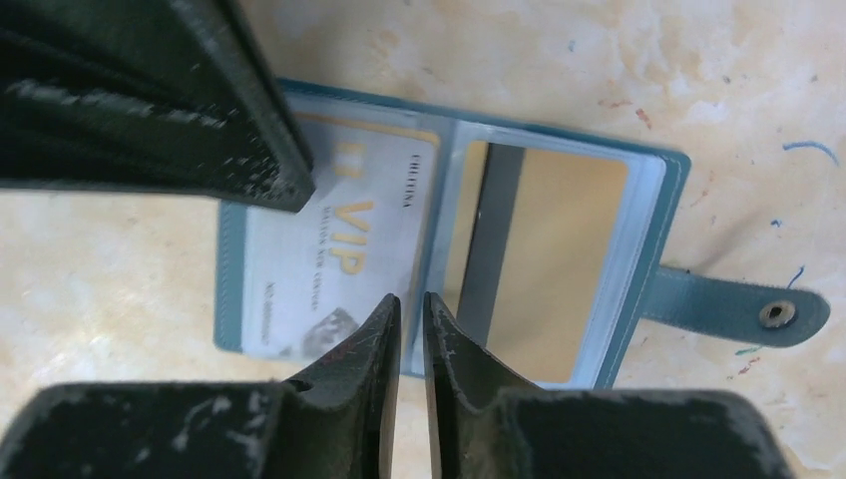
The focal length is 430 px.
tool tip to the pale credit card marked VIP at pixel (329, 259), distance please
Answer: approx. 1.3 in
